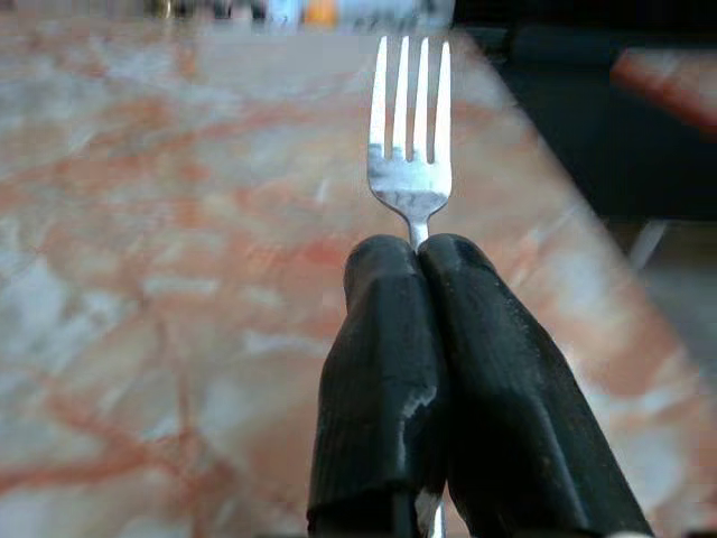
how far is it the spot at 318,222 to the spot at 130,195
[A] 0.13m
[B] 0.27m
[A] 0.13m
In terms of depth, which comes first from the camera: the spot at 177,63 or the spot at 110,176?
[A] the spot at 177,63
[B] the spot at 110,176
[B] the spot at 110,176
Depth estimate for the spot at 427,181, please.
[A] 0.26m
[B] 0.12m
[B] 0.12m
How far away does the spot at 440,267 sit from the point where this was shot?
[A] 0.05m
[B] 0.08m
[B] 0.08m
